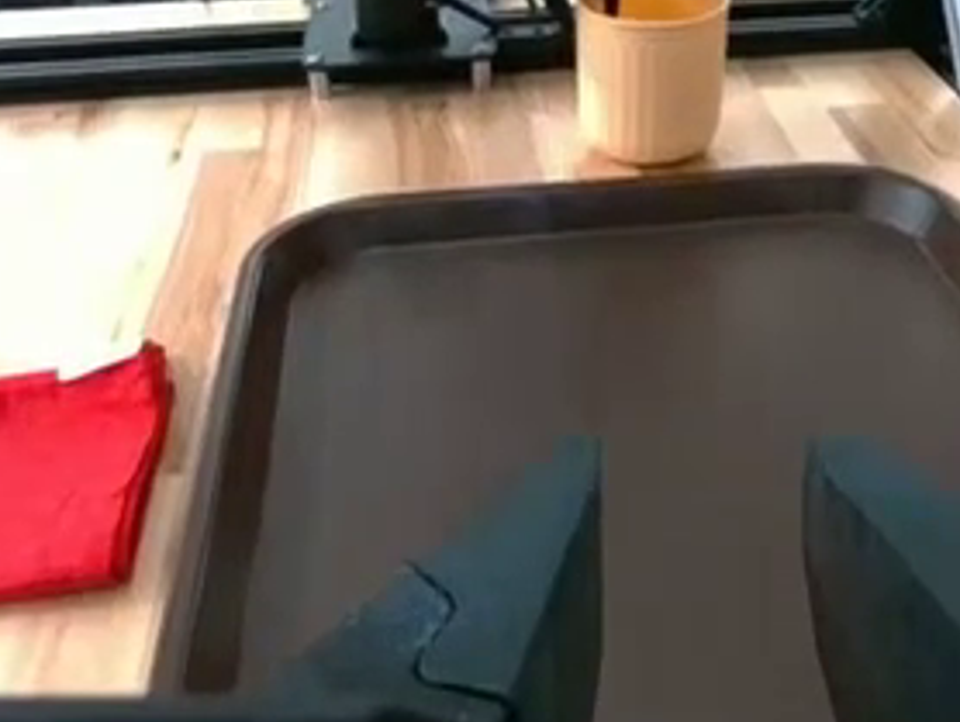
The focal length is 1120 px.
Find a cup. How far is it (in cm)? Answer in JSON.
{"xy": [650, 46], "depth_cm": 60.0}
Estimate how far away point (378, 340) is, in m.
0.51
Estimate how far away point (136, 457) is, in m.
0.42
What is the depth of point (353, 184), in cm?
63.0
